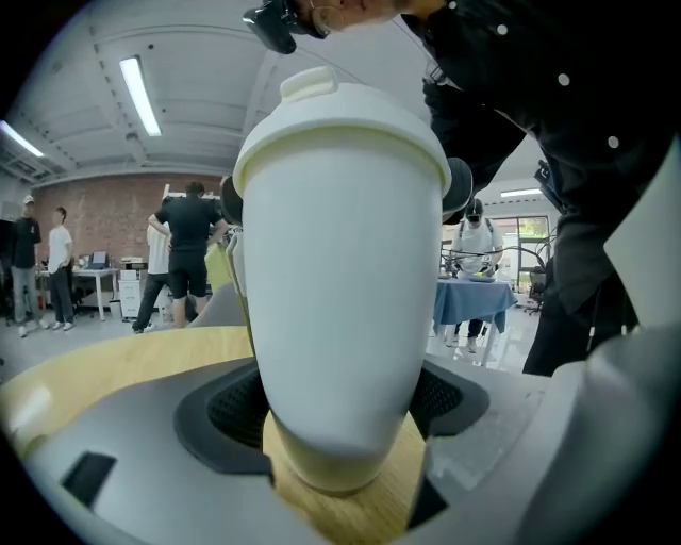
camera-to-spot at (225,151) distance (centimetres) = 207
the spot at (228,144) depth (from camera) (centimetres) = 192
camera-to-spot at (222,330) distance (centimetres) = 26
